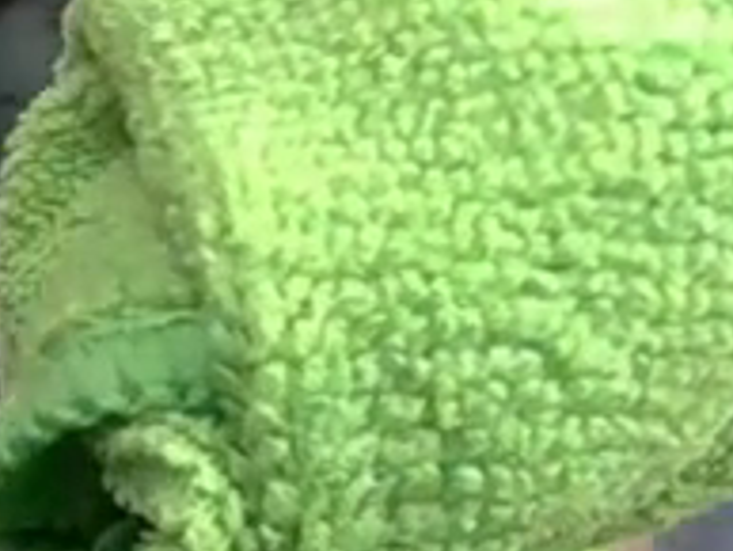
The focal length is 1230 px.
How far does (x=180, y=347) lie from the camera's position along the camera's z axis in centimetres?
7.5

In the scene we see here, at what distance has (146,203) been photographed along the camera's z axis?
0.082 meters

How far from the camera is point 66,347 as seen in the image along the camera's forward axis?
79 mm

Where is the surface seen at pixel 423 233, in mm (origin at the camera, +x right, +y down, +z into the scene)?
(3, -3, 80)

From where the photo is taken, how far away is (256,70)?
8.4cm

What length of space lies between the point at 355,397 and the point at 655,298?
0.021 m

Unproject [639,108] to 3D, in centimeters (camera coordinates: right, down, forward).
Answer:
(1.7, -1.1, 8.6)

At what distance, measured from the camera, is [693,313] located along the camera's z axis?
0.085 meters

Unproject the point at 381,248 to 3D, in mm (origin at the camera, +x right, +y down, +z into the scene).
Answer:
(0, -2, 79)

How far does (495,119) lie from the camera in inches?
3.32

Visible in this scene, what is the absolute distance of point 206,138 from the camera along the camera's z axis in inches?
3.13

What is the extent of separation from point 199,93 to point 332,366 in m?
0.021

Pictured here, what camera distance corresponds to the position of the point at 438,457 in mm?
78

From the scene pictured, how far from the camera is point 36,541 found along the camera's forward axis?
8.0cm

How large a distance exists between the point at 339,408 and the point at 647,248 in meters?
0.023
